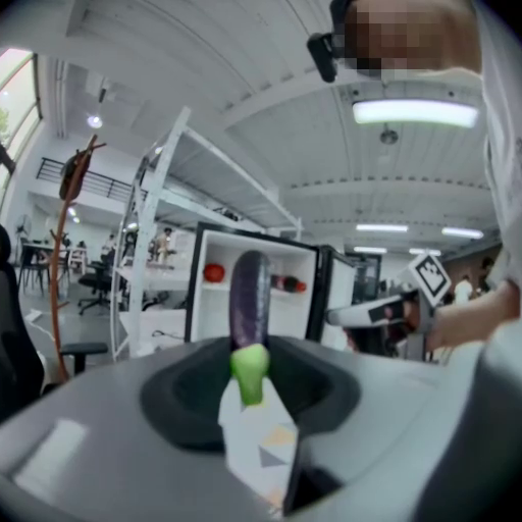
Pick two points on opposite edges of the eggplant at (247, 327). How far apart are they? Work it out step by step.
True size ≈ 2.7 cm
Opposite edges: (229, 327), (267, 328)
Apparent size = √((267 - 229)² + (328 - 327)²) = 38 px
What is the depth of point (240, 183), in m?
1.193
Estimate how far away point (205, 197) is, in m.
1.538
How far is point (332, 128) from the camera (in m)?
1.357
